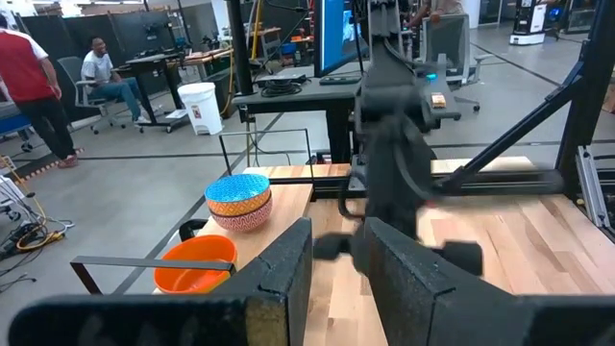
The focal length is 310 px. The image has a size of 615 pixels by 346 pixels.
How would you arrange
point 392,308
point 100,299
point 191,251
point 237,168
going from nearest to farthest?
point 100,299 < point 392,308 < point 191,251 < point 237,168

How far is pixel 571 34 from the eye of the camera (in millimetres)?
5511

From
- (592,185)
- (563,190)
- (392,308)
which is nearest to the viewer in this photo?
(392,308)

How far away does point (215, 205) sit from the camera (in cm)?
55.4

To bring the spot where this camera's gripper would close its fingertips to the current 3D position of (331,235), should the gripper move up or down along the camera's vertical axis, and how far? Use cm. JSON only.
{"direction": "down", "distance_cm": 5.5}

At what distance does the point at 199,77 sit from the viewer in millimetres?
4824

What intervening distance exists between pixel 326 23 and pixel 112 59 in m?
4.620

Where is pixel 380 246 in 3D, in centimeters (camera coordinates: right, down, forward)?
(2.0, 2.0, 8.7)

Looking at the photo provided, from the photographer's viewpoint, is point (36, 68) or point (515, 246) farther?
point (36, 68)

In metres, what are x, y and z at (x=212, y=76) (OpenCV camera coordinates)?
(-1.520, -1.554, 4.843)

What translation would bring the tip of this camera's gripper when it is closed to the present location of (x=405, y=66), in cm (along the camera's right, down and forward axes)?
(10.2, -14.8, 25.7)

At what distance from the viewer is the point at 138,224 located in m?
2.393

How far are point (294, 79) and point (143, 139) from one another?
12.427 ft

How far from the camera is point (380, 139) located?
0.276 meters

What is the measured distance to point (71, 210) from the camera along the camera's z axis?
2725 mm

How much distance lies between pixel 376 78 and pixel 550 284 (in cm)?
39.8

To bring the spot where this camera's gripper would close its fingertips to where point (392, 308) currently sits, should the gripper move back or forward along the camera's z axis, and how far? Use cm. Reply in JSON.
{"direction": "back", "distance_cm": 3.0}

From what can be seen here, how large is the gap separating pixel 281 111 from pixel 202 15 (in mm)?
4646

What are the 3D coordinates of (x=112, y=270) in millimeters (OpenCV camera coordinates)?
(-1238, 593, 1934)

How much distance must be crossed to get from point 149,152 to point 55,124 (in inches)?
38.28

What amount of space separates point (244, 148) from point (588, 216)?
10.568 ft

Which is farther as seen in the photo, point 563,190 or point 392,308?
point 563,190

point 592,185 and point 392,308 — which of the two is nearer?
point 392,308

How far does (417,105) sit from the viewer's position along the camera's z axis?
1.104 feet

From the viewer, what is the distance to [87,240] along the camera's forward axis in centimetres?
227.9

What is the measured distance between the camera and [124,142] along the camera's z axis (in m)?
4.275

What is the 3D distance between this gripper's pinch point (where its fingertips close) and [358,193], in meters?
0.620
